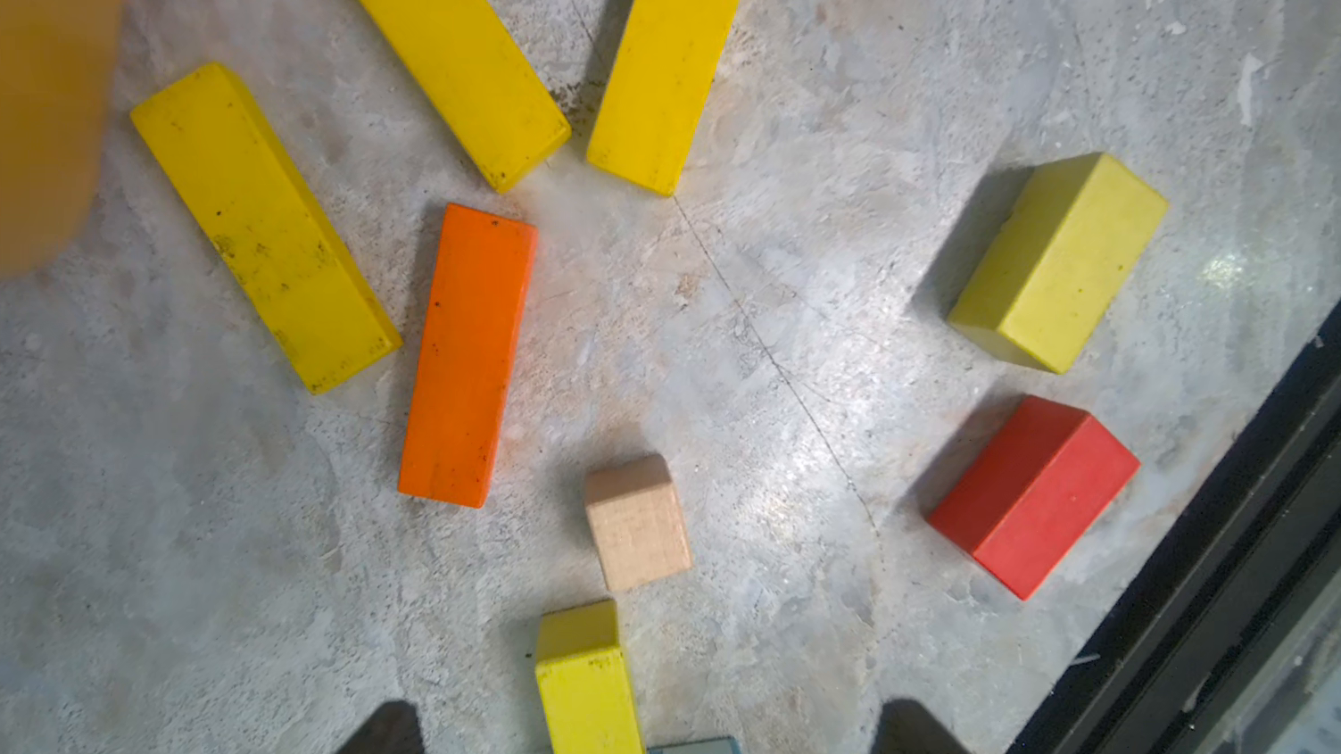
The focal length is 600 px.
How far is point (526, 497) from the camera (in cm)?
21.4
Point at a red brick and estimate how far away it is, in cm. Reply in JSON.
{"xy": [1033, 494], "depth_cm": 19.9}
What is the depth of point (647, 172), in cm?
18.5
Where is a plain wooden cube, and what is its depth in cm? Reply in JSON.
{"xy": [638, 521], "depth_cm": 18.8}
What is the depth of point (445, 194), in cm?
19.5
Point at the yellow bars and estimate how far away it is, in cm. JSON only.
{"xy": [426, 8], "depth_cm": 17.2}
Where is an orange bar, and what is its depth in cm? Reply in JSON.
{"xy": [467, 354], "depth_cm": 19.0}
